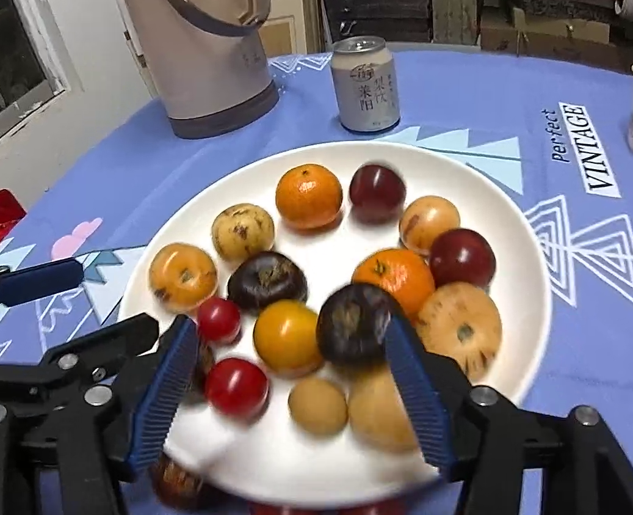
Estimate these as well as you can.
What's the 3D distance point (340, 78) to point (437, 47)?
roughly 1038 mm
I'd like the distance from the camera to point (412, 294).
roughly 183 mm
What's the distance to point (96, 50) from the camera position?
roughly 1094 mm
